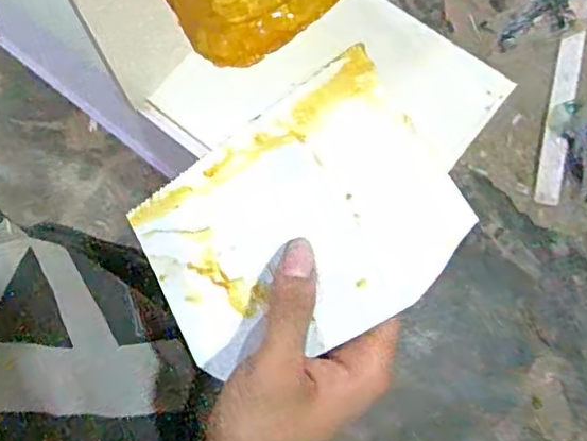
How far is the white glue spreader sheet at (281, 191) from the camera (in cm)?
30.9
